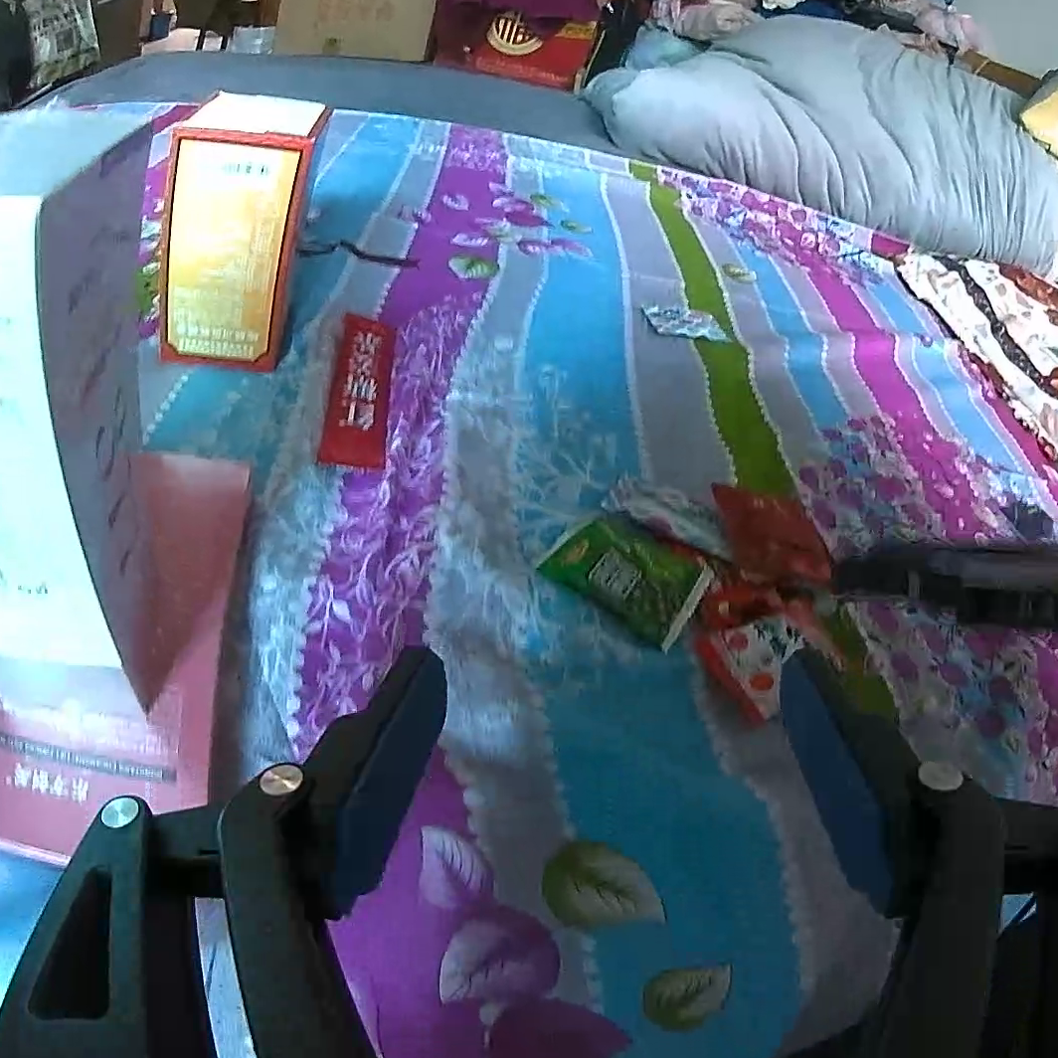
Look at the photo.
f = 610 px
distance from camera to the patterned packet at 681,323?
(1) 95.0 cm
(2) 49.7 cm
(2)

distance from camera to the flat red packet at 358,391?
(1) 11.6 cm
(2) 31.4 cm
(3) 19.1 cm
(2)

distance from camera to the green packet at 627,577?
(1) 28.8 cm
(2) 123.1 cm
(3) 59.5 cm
(1)

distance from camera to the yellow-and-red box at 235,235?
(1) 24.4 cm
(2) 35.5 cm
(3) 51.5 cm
(1)

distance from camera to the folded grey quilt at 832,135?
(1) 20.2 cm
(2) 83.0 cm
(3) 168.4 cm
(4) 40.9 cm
(2)

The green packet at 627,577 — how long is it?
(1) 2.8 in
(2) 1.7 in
(1)

